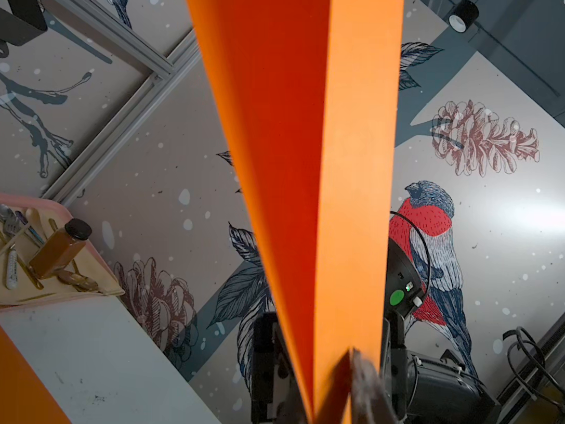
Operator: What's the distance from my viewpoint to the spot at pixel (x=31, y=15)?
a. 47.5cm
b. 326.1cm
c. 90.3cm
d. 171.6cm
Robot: a
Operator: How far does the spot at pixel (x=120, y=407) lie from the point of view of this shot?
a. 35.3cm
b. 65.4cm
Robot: b
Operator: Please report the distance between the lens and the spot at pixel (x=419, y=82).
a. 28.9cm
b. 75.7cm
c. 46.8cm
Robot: b
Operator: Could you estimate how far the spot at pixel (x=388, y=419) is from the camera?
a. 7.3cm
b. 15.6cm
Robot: a
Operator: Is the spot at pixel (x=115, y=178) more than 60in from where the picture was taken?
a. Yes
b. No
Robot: b
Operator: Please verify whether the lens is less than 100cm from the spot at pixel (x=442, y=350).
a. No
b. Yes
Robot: b
